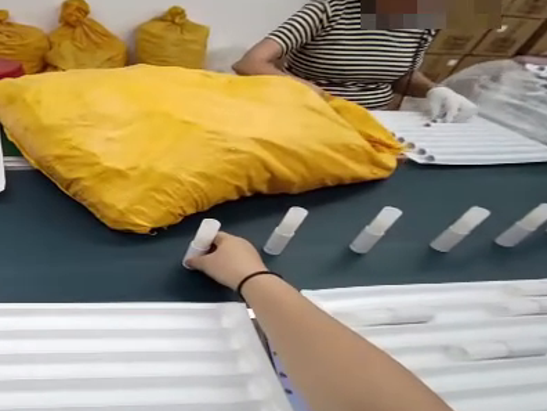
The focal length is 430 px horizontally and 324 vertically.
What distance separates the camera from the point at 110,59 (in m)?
2.029

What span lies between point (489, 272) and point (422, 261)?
105 millimetres

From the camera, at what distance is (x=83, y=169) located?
0.556m

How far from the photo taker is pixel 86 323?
0.407 m

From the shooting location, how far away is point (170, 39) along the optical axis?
6.721 feet

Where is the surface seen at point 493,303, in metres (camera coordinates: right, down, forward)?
(0.247, 0.160, 0.684)

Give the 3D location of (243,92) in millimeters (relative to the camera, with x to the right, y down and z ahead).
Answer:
(-49, -244, 741)

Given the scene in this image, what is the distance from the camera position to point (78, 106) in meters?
0.574

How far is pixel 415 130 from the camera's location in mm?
1286

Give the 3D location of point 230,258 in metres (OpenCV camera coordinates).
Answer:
(-0.048, 0.080, 0.514)

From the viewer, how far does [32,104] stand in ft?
1.930

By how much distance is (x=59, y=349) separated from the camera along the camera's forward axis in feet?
1.231

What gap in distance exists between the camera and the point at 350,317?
0.560 metres
